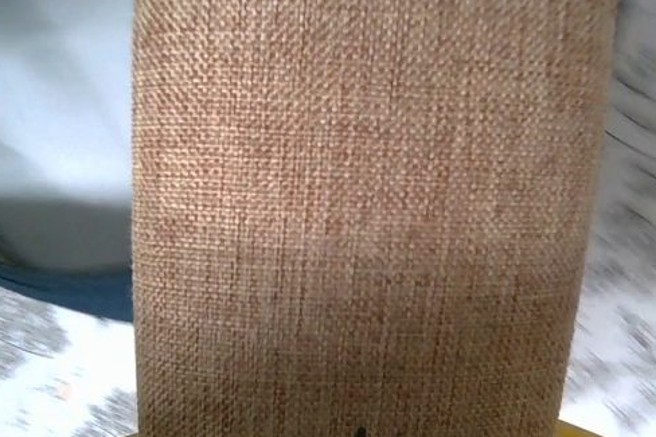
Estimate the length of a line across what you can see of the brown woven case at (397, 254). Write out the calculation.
Real span ≈ 5.7 cm
Edges: (135, 254), (584, 254)
Span in the image = 584 - 135 = 449 px
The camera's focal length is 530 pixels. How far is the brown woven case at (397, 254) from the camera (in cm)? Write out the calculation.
Distance = focal length × real span / span in the image = 530 × 5.7 / 449 = 6.7 cm
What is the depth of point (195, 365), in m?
0.065
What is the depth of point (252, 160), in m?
0.061
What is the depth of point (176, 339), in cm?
6.5
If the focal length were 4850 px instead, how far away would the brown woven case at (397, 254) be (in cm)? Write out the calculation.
Distance = focal length × real span / span in the image = 4850 × 5.7 / 449 = 61.6 cm
